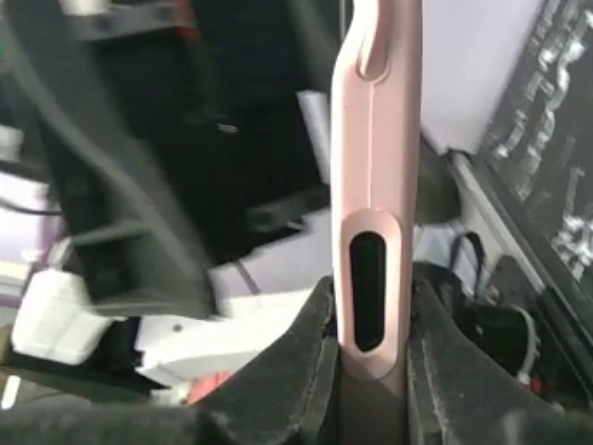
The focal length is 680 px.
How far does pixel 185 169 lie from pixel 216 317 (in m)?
0.081

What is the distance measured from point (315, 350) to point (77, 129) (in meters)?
0.121

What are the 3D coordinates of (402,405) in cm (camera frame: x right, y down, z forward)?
(1.6, 2.7, 9.9)

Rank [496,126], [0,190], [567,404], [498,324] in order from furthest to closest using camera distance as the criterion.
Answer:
[0,190]
[496,126]
[498,324]
[567,404]

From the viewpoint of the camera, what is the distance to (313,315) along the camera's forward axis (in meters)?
0.117

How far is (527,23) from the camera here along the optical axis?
670mm

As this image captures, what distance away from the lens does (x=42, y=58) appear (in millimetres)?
204

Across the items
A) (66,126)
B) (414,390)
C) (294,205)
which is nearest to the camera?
(414,390)

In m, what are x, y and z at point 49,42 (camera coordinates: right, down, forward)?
(-0.071, -0.053, 0.207)

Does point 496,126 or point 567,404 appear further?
point 496,126

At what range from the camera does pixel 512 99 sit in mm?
669

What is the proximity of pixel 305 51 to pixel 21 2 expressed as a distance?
9.1 centimetres

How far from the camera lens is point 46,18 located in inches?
8.27

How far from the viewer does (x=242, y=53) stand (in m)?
0.239

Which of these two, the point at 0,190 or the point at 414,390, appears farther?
the point at 0,190

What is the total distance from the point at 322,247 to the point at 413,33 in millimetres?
754

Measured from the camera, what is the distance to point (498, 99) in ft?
2.303

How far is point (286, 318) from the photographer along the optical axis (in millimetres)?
523

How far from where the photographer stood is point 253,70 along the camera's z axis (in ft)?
0.789

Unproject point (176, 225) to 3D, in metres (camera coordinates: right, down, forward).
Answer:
(-0.029, 0.000, 0.174)

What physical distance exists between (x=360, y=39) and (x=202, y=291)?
9.4cm

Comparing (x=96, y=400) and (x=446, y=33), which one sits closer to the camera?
(x=96, y=400)

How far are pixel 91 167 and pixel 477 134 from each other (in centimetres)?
59.2
